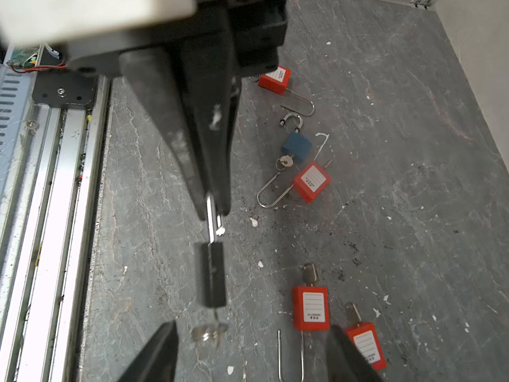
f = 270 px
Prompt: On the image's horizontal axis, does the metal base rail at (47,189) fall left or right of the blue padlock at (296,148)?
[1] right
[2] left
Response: [2]

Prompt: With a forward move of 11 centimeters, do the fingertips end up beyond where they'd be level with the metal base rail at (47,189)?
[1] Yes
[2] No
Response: [2]

